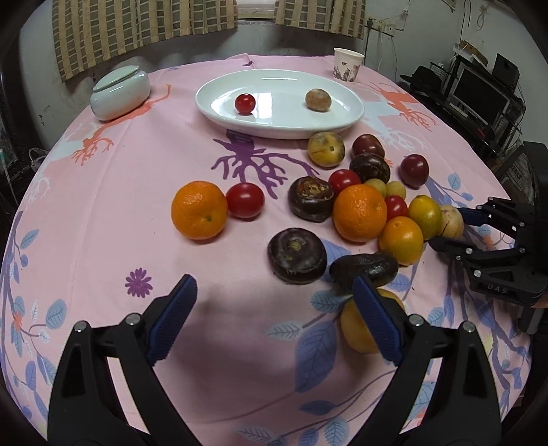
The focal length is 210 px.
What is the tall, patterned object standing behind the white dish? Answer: A cup
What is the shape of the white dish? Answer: Oval
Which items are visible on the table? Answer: Assorted fruit, a white dish, a cup and a pale rounded container
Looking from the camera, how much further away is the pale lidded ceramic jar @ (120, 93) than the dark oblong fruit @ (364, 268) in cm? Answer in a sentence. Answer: Subtracting the depth of the dark oblong fruit @ (364, 268) from that of the pale lidded ceramic jar @ (120, 93) gives 14.0cm.
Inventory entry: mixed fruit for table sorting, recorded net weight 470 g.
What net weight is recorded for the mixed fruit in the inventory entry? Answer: The recorded net weight of the mixed fruit is 470 g.
